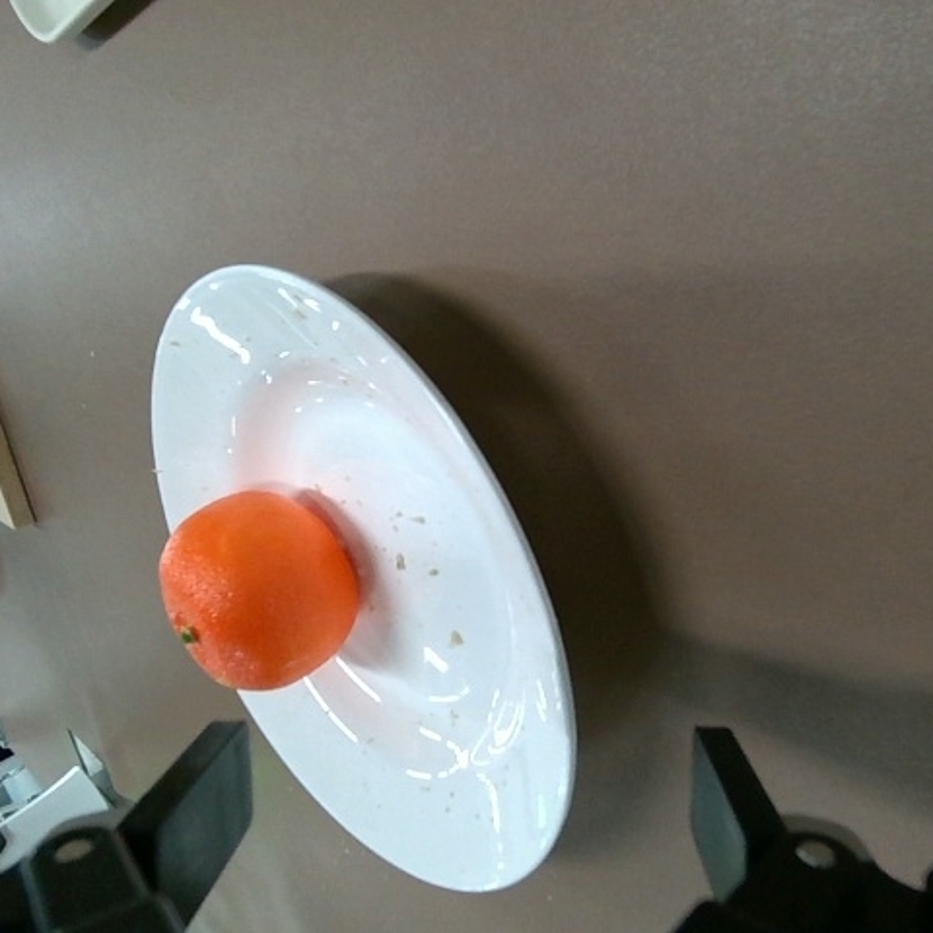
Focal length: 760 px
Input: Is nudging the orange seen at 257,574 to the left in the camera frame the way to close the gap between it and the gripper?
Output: no
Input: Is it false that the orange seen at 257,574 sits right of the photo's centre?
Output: yes
